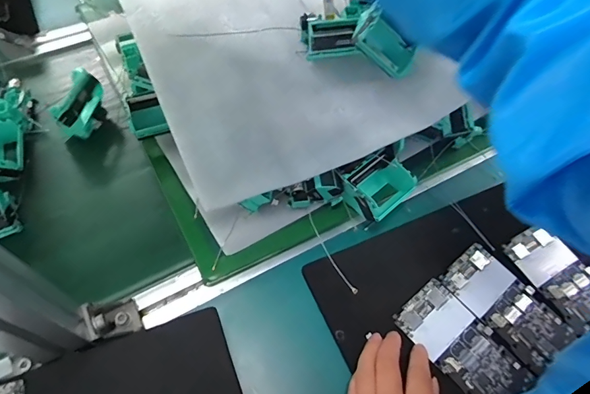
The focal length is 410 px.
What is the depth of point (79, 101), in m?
0.488
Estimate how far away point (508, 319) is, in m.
0.414
